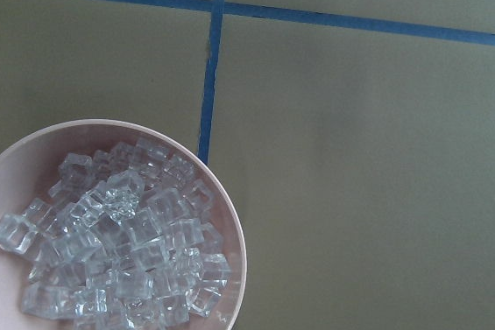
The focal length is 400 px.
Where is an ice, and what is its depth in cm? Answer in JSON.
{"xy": [13, 235], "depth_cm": 31.2}
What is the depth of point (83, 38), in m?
0.357
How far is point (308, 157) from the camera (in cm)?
37.0
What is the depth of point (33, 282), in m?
0.333
